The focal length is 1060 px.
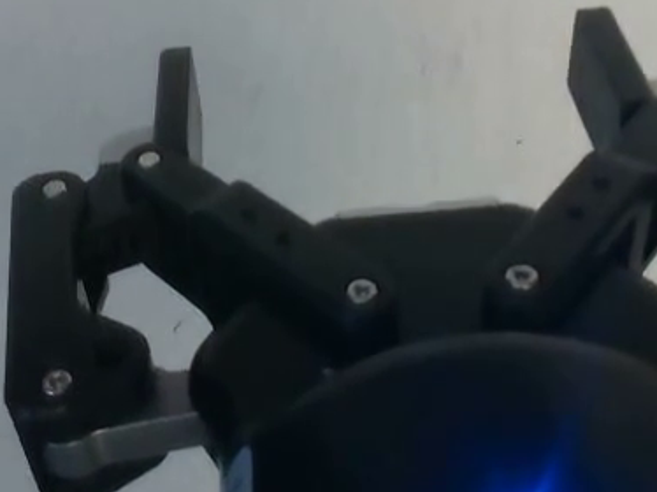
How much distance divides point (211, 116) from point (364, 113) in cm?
7.4

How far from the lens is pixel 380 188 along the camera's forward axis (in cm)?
55.1

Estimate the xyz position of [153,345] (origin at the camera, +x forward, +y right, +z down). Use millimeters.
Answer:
(636, -104, 60)

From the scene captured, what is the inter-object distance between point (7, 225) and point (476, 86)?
0.843 ft

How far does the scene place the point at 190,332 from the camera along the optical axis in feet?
2.06

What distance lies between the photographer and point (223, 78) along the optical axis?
0.50m

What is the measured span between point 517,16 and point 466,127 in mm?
64

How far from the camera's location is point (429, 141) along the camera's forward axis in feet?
1.74

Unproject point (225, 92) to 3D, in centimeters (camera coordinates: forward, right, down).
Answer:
(50.6, -4.9, -7.4)

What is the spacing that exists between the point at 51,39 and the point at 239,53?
8.7cm

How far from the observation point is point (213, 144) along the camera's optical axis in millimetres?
528

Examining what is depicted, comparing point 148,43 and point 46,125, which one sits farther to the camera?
point 46,125

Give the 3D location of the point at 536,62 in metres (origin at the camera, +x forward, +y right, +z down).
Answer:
(0.500, 0.096, -0.085)

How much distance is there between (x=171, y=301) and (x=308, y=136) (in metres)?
0.14

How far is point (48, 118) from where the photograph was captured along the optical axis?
515 millimetres

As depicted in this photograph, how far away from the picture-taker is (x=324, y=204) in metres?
0.56

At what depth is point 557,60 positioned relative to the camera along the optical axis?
0.50m

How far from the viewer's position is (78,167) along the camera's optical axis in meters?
0.54
